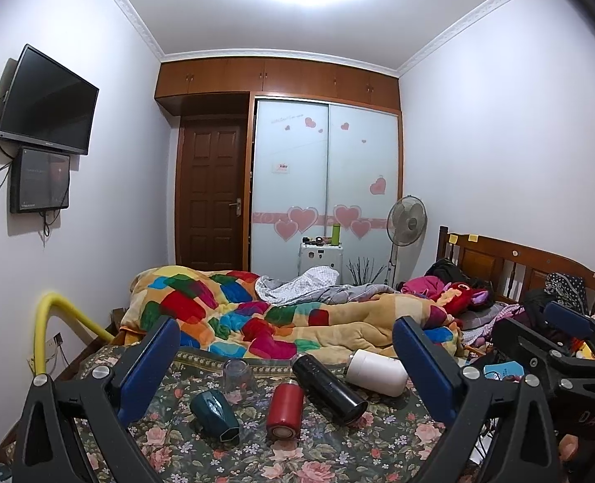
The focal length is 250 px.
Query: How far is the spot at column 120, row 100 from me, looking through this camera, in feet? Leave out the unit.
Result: 4.4
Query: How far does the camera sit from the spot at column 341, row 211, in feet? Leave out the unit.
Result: 7.8
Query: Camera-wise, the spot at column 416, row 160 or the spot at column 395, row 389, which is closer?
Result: spot at column 395, row 389
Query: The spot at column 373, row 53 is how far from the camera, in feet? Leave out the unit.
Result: 6.2
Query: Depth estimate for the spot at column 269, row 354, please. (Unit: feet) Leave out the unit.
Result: 2.4
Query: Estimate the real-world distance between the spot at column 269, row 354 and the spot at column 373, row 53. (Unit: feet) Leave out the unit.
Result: 8.6
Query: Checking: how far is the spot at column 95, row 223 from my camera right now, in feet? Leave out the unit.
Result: 4.2
